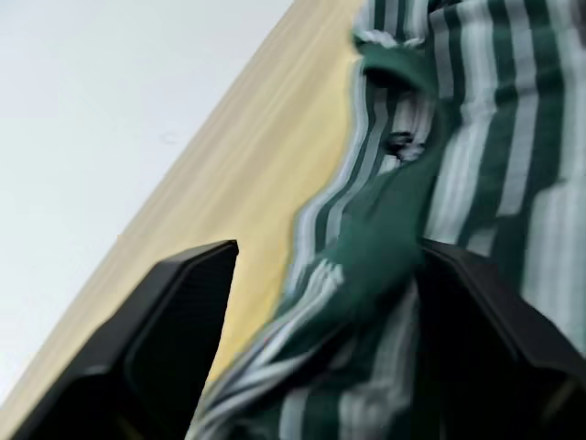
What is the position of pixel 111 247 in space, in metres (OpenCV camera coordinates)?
(-0.350, 0.021, 0.517)

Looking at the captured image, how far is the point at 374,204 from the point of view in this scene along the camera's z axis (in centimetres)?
11.4

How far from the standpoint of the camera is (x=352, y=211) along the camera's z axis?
123 millimetres

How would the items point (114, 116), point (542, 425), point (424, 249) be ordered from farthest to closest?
point (114, 116) > point (424, 249) > point (542, 425)

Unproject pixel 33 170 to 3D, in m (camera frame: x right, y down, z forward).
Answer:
(-0.428, -0.104, 0.443)

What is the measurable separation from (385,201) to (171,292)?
0.087 meters

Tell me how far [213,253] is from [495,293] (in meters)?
0.070

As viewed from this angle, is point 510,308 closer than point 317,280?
Yes

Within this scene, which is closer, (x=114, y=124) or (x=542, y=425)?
(x=542, y=425)

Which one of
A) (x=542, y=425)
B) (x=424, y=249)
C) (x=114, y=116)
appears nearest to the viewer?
(x=542, y=425)

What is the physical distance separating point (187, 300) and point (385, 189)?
9.3 cm

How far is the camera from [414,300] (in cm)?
8.6

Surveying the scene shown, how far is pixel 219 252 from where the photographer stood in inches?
3.28

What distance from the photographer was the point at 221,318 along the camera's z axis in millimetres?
84

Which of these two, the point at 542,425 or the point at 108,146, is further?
the point at 108,146

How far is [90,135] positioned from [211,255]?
545 millimetres

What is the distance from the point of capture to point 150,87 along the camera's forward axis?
50.8 cm

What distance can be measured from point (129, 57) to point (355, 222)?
0.578 metres

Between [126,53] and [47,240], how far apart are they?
1.142 feet

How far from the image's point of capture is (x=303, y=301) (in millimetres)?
98

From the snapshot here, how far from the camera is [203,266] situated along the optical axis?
0.073m

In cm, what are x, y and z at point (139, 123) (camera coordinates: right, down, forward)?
(-29.4, -20.7, 51.2)

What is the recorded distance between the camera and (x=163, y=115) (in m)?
0.532
